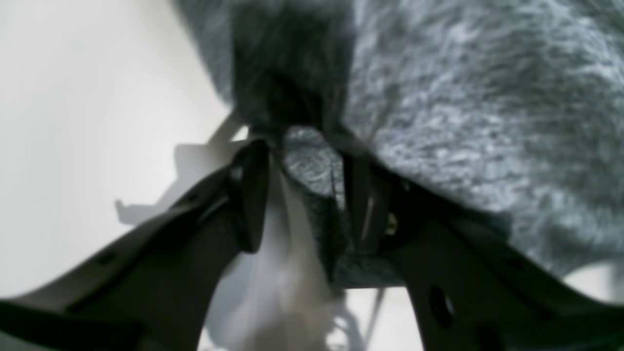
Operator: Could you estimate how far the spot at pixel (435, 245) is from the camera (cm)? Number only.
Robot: 7.5
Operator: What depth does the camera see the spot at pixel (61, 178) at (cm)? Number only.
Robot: 11.9
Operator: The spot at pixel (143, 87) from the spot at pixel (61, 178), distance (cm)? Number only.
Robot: 5.9
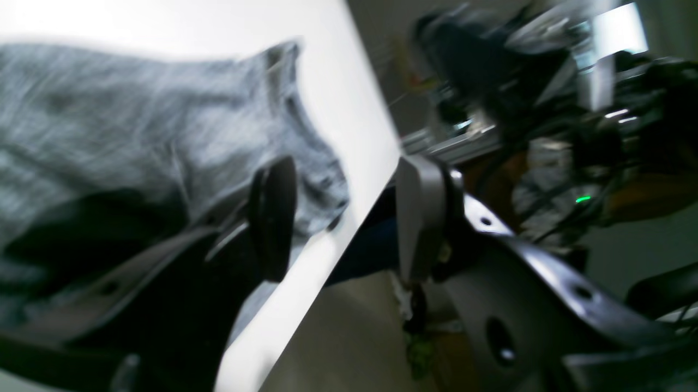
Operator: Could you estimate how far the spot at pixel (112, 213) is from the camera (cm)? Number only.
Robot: 15.8
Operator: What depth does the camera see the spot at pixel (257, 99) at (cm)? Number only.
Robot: 28.6
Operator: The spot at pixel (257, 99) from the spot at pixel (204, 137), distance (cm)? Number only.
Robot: 8.7
